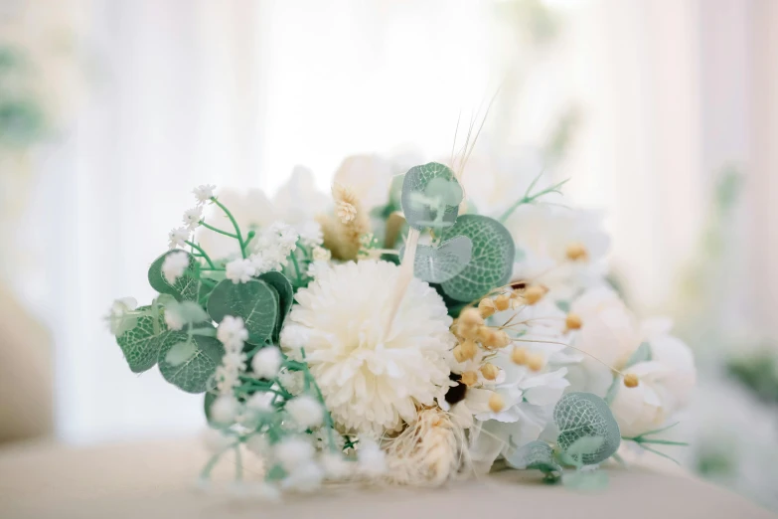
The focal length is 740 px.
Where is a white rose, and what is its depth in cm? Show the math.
Position in the image: (656, 386)
Edge pixels: (627, 435), (682, 341)
Apparent size = sqrt((682 - 627)**2 + (435 - 341)**2) = 109 px
Actual size ~ 5.5 cm
Distance = focal length * actual size / apparent size = 740 * 5.5 / 109 = 37.3 cm
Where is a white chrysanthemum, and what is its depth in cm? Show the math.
Position in the image: (371, 350)
Edge pixels: (325, 272), (414, 418)
Apparent size = sqrt((414 - 325)**2 + (418 - 272)**2) = 171 px
Actual size ~ 7.4 cm
Distance = focal length * actual size / apparent size = 740 * 7.4 / 171 = 32.0 cm
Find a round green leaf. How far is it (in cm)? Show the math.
Position in the image: (482, 259)
Edge pixels: (472, 300), (489, 218)
Apparent size = sqrt((489 - 472)**2 + (300 - 218)**2) = 84 px
Actual size ~ 4.0 cm
Distance = focal length * actual size / apparent size = 740 * 4.0 / 84 = 35.2 cm
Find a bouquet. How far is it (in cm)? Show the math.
Position in the image: (402, 331)
Edge pixels: (120, 299), (693, 367)
Apparent size = sqrt((693 - 120)**2 + (367 - 299)**2) = 577 px
Actual size ~ 25.9 cm
Distance = focal length * actual size / apparent size = 740 * 25.9 / 577 = 33.2 cm
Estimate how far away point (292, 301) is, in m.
0.334
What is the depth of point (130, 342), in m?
0.336
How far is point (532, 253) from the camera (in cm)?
39.8
